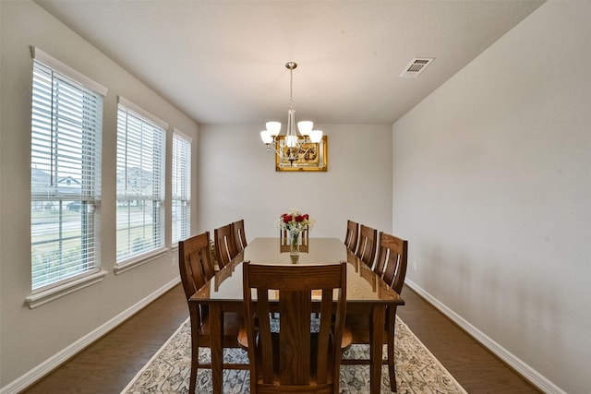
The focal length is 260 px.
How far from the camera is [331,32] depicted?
2016 mm

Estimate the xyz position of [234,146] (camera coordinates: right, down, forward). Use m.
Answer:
(-1.09, -0.90, 4.60)

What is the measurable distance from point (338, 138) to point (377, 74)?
187cm

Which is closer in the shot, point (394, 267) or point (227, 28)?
point (394, 267)

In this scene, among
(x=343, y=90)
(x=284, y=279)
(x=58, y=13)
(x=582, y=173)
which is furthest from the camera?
(x=343, y=90)

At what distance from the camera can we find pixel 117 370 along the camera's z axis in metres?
1.89

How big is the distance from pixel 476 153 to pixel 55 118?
354 cm

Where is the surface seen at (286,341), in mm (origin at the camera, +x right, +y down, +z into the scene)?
(-38, 631, 1125)

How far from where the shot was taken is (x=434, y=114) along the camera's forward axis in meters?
3.19

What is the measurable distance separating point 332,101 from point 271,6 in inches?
71.9

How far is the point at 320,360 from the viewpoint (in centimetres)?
115

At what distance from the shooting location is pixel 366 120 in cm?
432

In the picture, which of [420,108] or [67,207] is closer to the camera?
[67,207]

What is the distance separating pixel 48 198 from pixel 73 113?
0.71 metres

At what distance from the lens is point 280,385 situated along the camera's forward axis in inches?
45.9

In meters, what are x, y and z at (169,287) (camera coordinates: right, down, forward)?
(-1.72, 1.23, 3.52)

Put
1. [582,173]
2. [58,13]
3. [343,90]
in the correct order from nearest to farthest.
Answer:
[582,173] < [58,13] < [343,90]

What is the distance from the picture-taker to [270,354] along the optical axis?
1147 millimetres

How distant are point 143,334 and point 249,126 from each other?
11.1 feet

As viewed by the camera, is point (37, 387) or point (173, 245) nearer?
point (37, 387)

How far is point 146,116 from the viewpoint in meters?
3.00

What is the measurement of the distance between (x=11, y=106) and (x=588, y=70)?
11.5ft

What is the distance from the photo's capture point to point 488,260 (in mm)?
2240
